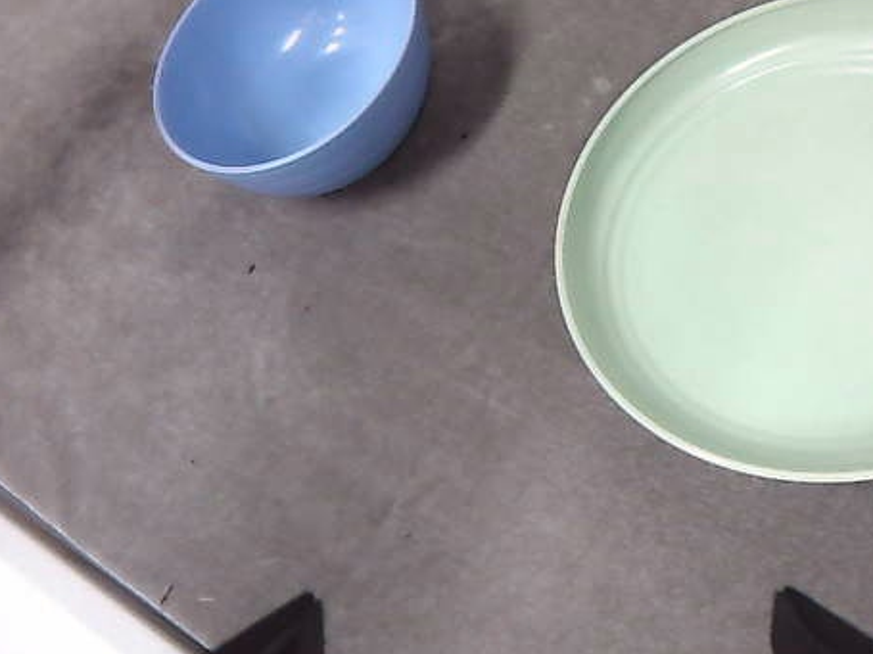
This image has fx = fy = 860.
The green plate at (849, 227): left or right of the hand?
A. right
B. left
A. right
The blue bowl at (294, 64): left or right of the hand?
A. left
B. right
A. left
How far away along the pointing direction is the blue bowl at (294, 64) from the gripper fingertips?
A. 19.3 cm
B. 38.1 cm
B. 38.1 cm
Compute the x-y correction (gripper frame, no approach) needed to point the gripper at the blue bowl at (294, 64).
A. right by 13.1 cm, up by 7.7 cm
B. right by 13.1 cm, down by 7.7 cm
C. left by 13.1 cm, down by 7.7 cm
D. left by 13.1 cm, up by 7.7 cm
D. left by 13.1 cm, up by 7.7 cm
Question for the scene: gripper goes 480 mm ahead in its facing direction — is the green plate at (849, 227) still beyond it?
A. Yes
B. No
B. No
